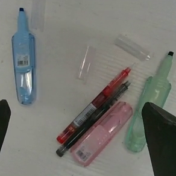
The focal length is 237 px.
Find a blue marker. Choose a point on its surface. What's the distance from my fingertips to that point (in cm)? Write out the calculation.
Where the fingertips would meet: pixel (75, 107), depth ≈ 14.9 cm
Blue marker: pixel (23, 68), depth ≈ 27.5 cm
Forward = object depth − fingertip depth = 27.5 − 14.9 = 12.6 cm
Right of the fingertips ≈ -6.5 cm
Down from the fingertips ≈ -3.1 cm
Total distance = √(forward² + right² + down²) = √(12.6² + (-6.5)² + (-3.1)²) = 14.5 cm
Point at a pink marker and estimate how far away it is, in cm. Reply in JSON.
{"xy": [102, 133], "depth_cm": 25.8}
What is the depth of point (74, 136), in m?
0.268
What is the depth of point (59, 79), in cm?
28.1
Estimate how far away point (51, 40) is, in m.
0.286
